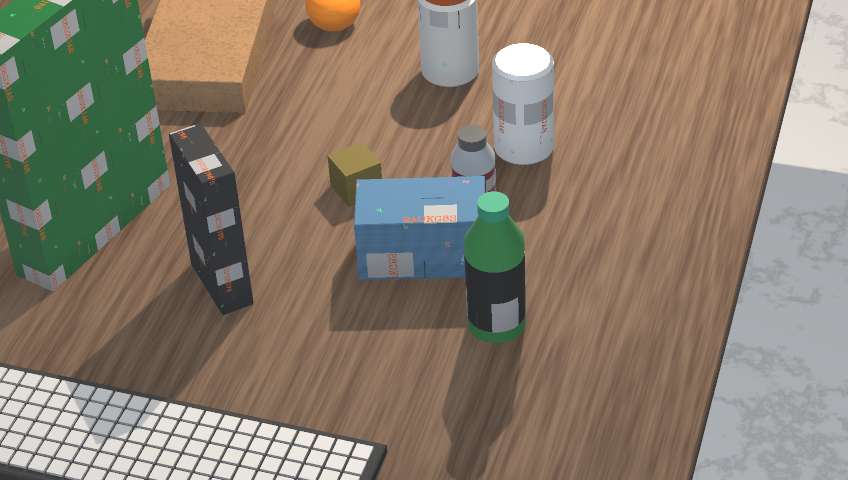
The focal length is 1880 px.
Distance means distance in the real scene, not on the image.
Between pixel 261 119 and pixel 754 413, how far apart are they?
863mm

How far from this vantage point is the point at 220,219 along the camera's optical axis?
183.1cm

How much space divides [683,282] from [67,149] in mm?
636

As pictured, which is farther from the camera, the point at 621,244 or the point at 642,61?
the point at 642,61

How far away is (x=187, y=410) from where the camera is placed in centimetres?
179.0

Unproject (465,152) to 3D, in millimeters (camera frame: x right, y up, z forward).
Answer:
(43, 91, 1956)

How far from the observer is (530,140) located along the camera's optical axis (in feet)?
6.690

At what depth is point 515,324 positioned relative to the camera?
1.854 m

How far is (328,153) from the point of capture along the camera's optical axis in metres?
2.097

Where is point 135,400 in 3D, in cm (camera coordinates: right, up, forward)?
(-27.6, -15.4, 180.3)

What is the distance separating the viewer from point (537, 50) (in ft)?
6.620

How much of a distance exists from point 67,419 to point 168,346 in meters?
0.140

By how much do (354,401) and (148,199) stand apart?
38.1cm

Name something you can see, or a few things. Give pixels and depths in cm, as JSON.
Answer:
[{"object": "bottle", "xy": [495, 272], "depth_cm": 179.9}, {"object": "box", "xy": [207, 53], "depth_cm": 217.4}]

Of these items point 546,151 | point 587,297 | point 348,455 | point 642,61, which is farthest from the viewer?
point 642,61

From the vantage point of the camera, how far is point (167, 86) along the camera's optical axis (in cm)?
214.5

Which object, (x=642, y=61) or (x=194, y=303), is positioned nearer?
(x=194, y=303)

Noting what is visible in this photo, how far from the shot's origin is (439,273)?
6.335ft
